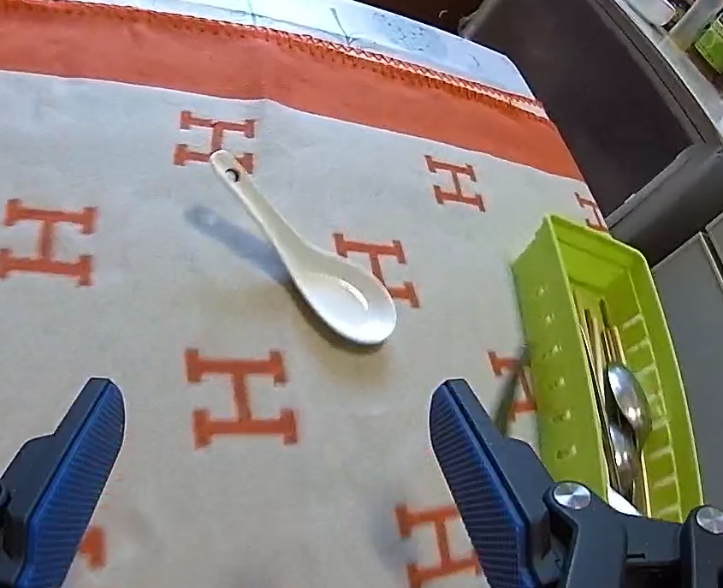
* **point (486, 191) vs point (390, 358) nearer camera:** point (390, 358)
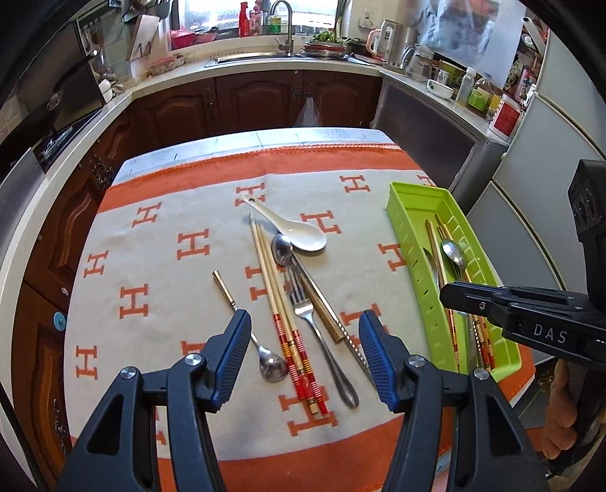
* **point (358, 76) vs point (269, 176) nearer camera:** point (269, 176)
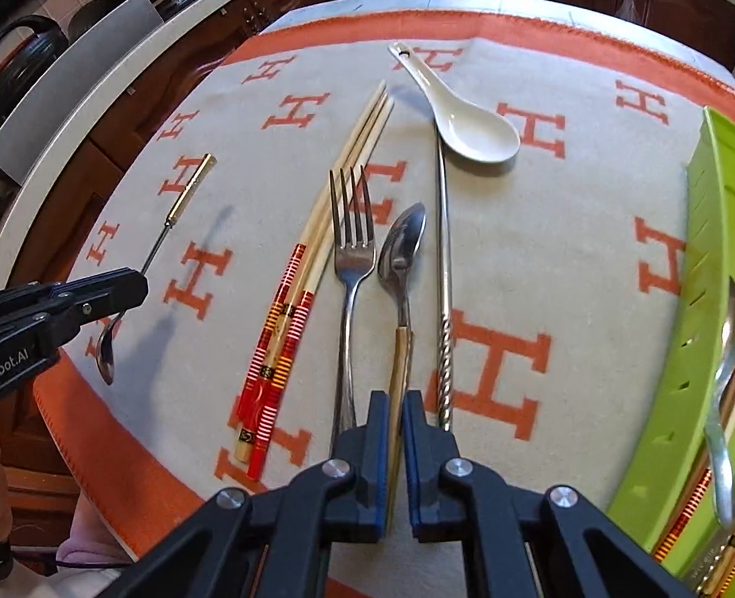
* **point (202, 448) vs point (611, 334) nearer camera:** point (611, 334)
